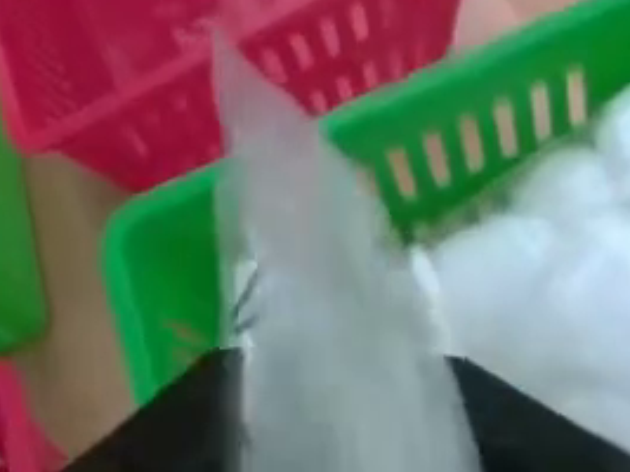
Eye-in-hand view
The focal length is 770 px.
Depth of the spot at pixel (x=76, y=364) from the viewer in cm? Round it.
19
distance camera the spot at pixel (x=48, y=366)
(in cm) Round it.
20
what's the gap in depth from the spot at pixel (x=97, y=411) to the spot at pixel (x=81, y=15)
(in cm) Round it.
6
Kindly provide the distance between the spot at pixel (x=81, y=15) and the spot at pixel (x=48, y=366). (in cm) Round it.
12
camera to the spot at pixel (x=142, y=390) distance pls
(in cm) Round it.
12
